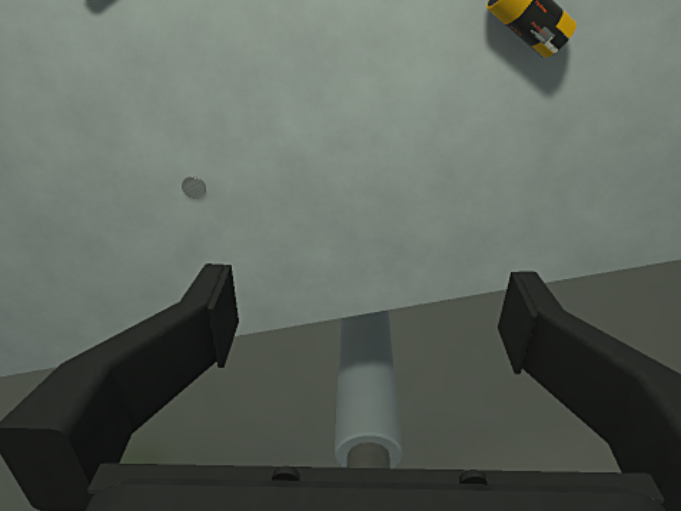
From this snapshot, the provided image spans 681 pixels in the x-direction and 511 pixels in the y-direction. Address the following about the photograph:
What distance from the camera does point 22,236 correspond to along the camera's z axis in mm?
480

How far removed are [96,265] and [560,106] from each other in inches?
18.90

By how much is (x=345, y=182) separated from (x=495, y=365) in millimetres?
1580

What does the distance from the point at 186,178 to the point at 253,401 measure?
167.0cm

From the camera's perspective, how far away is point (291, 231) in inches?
18.36

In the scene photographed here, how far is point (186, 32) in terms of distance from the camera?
1.210 feet

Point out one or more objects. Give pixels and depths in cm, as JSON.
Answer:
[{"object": "battery", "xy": [531, 13], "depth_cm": 32.3}, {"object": "coin", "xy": [193, 186], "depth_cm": 44.1}]

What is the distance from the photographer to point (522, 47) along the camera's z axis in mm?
366

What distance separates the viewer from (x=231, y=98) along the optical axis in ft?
1.300

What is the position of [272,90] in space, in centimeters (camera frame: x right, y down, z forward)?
(-5.8, -14.1, 39.2)

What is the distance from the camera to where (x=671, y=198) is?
43.4 centimetres

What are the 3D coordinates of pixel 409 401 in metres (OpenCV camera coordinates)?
(0.287, 0.597, 1.930)

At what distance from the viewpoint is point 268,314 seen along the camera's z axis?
0.525m

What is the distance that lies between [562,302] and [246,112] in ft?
5.055

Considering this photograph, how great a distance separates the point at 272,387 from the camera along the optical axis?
190.4 cm
